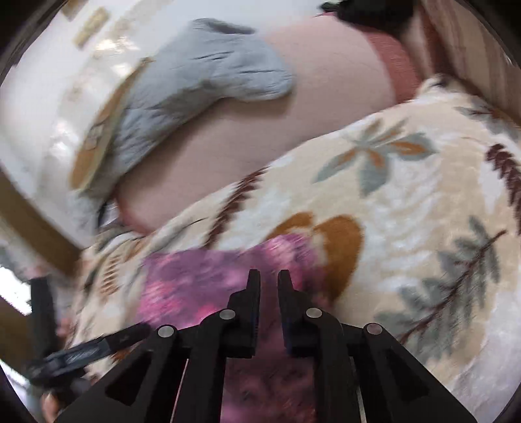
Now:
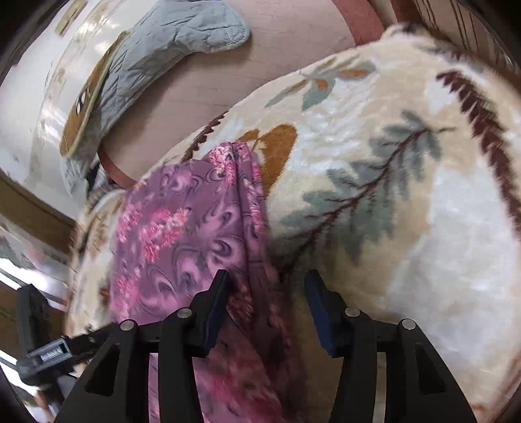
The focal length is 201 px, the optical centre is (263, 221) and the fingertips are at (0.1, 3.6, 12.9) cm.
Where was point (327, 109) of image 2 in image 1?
[389, 200]
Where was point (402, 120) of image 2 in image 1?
[470, 231]
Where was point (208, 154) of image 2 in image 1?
[262, 245]
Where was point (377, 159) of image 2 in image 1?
[446, 277]
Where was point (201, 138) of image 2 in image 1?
[234, 203]
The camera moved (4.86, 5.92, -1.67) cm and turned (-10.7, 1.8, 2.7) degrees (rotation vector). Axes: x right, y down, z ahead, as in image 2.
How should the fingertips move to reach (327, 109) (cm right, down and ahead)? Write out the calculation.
Same point in image 1: (389, 200)
Lens distortion: too large to triangulate
Estimated depth: about 17.3 cm
Right of the camera: about 6.4 cm
Down from the camera: about -11.4 cm
From the fingertips = (right, down, depth) - fingertips = (6.4, -11.4, 17.3) - (0.1, 3.6, 12.9) = (6.3, -15.0, 4.4) cm
Between the fingers? no
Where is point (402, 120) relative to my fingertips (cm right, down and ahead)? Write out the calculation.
Same point in image 1: (470, 231)
Lens distortion: too large to triangulate
Estimated depth: about 11.6 cm
Right of the camera: about 11.0 cm
Down from the camera: about -8.1 cm
From the fingertips = (right, down, depth) - fingertips = (11.0, -8.1, 11.6) - (0.1, 3.6, 12.9) = (10.9, -11.7, -1.3) cm
Between the fingers? no
